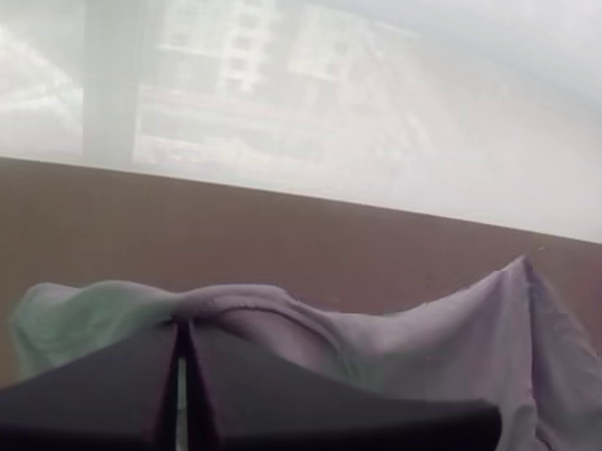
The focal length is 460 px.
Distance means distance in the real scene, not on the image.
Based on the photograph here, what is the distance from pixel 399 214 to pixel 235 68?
0.307 m

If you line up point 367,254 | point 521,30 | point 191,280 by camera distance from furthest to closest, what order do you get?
point 521,30, point 367,254, point 191,280

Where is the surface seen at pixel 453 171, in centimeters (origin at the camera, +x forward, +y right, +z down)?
(84.7, 29.6, -9.9)

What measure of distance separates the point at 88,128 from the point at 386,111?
0.481 meters

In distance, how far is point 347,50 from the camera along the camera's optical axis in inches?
25.11

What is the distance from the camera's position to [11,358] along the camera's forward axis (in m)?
0.296

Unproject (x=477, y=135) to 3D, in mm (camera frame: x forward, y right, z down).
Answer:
(790, 329, -157)

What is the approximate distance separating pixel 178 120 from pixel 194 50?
0.127 meters

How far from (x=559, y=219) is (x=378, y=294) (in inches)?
30.88

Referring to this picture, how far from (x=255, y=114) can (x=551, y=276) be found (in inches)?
20.21

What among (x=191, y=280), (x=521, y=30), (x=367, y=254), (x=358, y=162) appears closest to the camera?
(x=191, y=280)

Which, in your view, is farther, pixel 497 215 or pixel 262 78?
pixel 497 215

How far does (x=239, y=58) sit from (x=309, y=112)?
0.145 m

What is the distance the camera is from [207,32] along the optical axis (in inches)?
22.90

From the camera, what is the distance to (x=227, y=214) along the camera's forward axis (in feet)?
1.553

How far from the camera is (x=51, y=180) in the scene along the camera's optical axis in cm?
42.3

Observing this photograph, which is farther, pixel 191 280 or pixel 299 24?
pixel 299 24

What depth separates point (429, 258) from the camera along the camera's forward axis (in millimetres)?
532

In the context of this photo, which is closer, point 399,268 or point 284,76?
point 399,268

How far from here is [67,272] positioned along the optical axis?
364 millimetres

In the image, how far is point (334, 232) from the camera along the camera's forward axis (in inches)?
19.96

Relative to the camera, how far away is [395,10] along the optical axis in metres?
0.600

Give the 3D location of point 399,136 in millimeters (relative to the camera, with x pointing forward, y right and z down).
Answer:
(770, 173, -148)
